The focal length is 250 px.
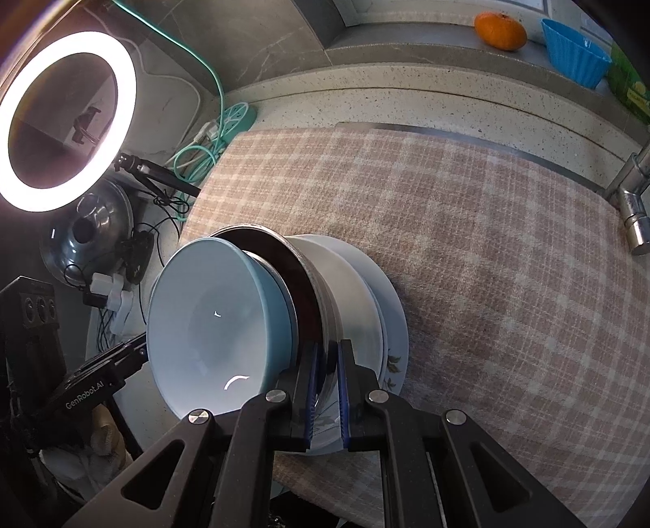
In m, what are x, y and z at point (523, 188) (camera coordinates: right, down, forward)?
(0.196, -0.093, 0.179)

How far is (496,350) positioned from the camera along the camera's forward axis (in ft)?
0.545

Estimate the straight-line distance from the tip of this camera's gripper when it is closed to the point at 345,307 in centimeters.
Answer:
4.7

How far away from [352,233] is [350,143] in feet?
0.417

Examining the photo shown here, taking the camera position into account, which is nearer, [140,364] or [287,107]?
[140,364]

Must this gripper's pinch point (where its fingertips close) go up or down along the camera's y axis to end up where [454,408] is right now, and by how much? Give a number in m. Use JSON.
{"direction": "down", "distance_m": 0.068}

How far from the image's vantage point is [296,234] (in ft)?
0.857

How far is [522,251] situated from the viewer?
171mm

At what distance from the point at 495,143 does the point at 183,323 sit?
0.378 m

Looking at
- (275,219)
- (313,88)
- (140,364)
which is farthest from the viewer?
(313,88)

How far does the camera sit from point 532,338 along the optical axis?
153 mm

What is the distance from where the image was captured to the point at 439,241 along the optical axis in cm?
20.5

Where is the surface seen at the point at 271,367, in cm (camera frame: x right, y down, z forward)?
(-2.3, 3.5, 9.8)

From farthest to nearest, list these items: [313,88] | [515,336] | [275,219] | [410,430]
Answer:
[313,88]
[275,219]
[515,336]
[410,430]

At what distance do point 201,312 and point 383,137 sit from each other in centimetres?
26.5

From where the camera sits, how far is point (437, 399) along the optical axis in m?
0.177

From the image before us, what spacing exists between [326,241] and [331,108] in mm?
286

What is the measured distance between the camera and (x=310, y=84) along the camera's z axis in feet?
1.193

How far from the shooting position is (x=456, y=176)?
0.693 ft

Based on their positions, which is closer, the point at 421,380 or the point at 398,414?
the point at 398,414

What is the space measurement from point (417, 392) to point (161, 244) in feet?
1.773

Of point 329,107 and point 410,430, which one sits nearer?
point 410,430

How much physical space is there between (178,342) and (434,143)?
306 millimetres

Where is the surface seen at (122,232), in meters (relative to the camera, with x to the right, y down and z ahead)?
(-0.550, -0.134, 0.502)

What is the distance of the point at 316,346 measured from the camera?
11.3 centimetres

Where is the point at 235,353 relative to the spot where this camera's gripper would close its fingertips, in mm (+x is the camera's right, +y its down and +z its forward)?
(-58, 8, 18)

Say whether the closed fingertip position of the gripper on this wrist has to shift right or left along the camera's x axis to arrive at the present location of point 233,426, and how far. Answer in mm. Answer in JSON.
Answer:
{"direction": "left", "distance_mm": 31}
